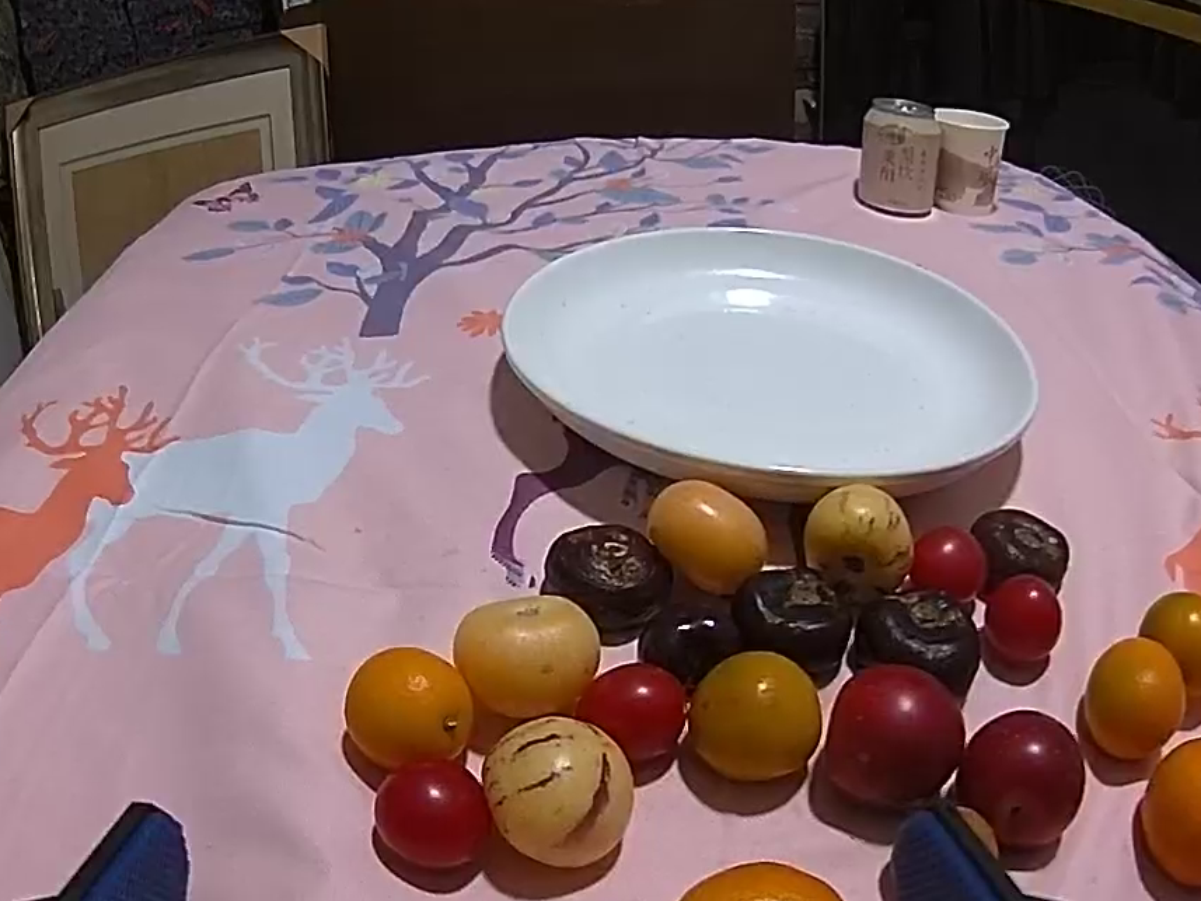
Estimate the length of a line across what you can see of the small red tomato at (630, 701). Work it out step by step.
Physical size ≈ 2.9 cm
Endpoints: (600, 675), (678, 741)
Size in pixels = √((678 − 600)² + (741 − 675)²) = 102 px
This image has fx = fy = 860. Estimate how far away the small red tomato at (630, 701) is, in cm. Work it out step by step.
Distance from the camera = focal length × physical size ÷ size in pixels = 860 × 2.9 ÷ 102 = 24.5 cm
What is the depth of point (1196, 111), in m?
1.154
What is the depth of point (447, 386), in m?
0.420
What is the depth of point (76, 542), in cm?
33.6
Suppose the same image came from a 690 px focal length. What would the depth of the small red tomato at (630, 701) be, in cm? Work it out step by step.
Distance from the camera = focal length × physical size ÷ size in pixels = 690 × 2.9 ÷ 102 = 19.6 cm
